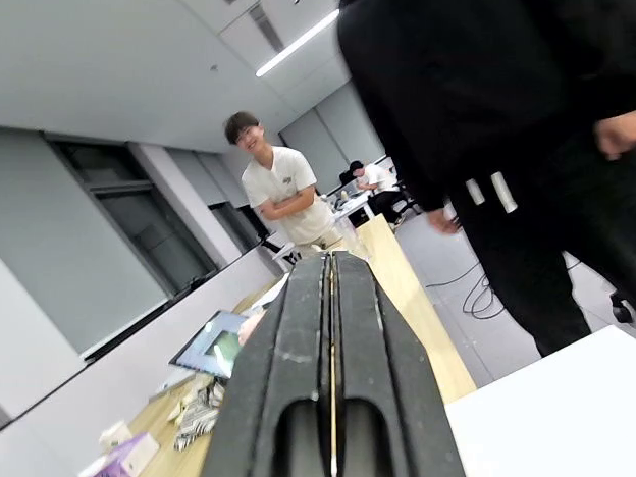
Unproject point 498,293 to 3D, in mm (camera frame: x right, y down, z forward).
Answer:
(508, 154, 855)

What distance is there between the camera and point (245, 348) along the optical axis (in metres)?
0.062

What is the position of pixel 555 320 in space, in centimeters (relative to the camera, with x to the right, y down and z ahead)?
(62.9, 21.8, 79.7)

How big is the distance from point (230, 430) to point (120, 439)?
3.544 feet

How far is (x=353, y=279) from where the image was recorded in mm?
76

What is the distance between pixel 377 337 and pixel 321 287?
0.062ft

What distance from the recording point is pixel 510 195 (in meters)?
0.676

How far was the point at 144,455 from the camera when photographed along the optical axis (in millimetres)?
765

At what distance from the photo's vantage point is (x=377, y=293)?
0.238ft

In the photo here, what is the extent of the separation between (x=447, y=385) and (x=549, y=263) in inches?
20.91

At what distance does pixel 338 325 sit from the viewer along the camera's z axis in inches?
2.55

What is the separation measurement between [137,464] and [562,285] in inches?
45.16

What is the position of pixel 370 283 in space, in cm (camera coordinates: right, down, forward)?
(1.3, 1.1, 7.5)

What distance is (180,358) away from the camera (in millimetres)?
811

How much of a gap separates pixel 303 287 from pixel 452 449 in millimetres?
43

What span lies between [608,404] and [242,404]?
0.378 m

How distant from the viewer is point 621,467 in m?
0.224

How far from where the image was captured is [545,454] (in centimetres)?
26.7
